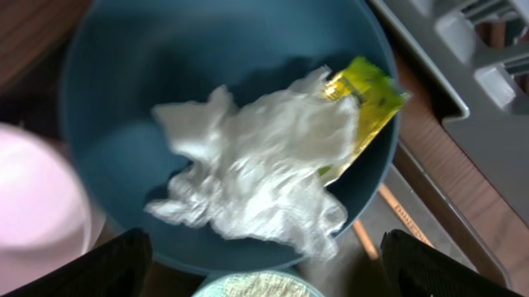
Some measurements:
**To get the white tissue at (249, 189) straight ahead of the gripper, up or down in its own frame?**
down

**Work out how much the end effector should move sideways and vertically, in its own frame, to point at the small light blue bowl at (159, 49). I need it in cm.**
7.7 left, 5.2 up

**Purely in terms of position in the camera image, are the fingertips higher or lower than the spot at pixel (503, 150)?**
lower

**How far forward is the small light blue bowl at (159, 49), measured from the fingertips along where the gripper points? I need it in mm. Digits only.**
134

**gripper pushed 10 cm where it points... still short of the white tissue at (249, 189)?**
nope

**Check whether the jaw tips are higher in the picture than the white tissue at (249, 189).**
nope

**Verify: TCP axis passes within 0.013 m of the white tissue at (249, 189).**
nope

